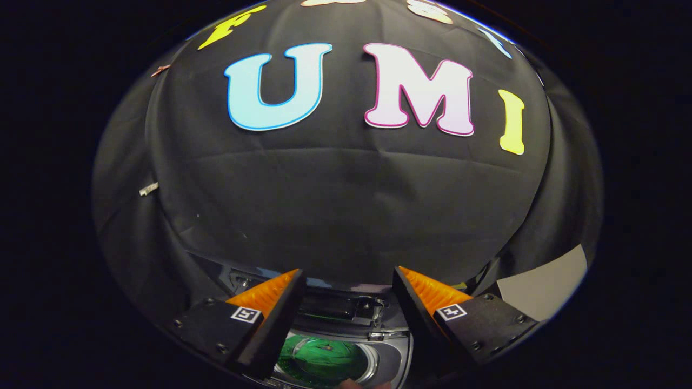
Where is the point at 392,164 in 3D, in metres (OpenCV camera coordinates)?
(0.114, -0.118, 0.471)

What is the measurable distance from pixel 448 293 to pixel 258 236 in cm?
63.8

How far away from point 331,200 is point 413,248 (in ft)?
1.25

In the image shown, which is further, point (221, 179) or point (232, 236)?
point (232, 236)

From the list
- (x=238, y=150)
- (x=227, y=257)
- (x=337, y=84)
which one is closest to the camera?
(x=337, y=84)

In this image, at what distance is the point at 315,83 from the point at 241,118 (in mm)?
232

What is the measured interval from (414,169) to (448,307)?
0.47m

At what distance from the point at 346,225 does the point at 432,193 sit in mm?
299

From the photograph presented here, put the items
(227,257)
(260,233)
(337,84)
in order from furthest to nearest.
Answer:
(227,257), (260,233), (337,84)

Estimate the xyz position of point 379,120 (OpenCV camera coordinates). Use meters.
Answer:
(0.073, -0.242, 0.409)

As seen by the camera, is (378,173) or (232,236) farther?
(232,236)

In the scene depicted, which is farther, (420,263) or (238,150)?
(420,263)

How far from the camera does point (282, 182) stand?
48.2 cm

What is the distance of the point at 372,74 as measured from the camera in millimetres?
339

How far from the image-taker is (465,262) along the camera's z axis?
70.3 centimetres

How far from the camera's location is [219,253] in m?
0.64

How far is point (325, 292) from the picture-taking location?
14.9 centimetres

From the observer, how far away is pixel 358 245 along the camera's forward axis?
60.5cm

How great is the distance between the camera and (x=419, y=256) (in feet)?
2.15

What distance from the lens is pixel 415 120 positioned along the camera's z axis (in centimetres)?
41.0

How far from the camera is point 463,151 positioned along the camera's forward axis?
452 millimetres

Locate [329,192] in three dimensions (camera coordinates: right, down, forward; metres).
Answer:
(-0.062, -0.032, 0.505)

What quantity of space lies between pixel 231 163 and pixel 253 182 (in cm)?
10.3
